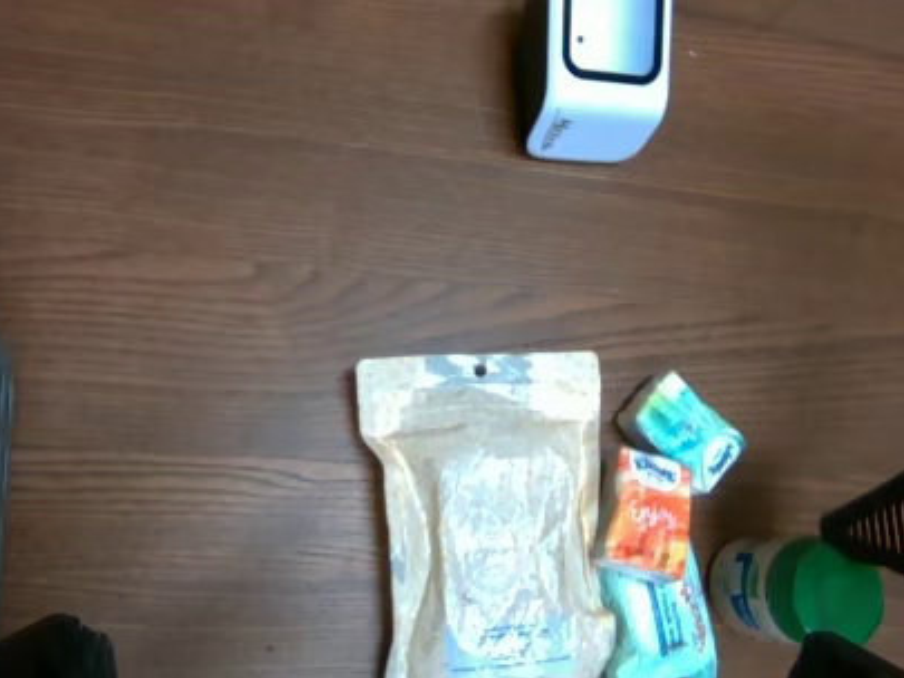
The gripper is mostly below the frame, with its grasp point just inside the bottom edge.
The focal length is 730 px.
How far forward must the end effector still travel before its fingertips draw even with the green lid? A rough figure will do.
About 26 centimeters.
10 centimeters forward along the gripper axis — would that still leave it short of the small orange carton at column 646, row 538? (Y/N)
Y.
how much do we shift the wrist sideways to center the fingers on the green lid
A rough figure will do.
Right 22 centimeters.
